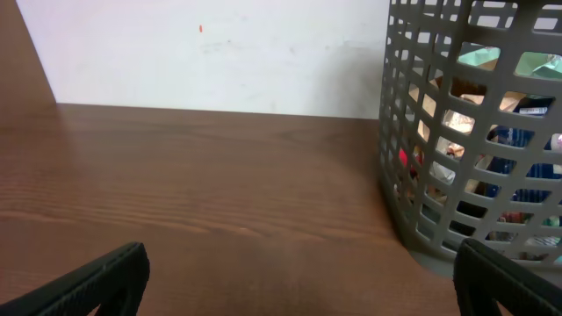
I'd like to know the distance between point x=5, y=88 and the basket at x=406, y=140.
699 mm.

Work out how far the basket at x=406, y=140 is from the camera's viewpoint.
292 mm.

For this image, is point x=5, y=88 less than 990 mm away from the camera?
Yes.

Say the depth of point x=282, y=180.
418 mm.

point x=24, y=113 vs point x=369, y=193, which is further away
Point x=24, y=113.

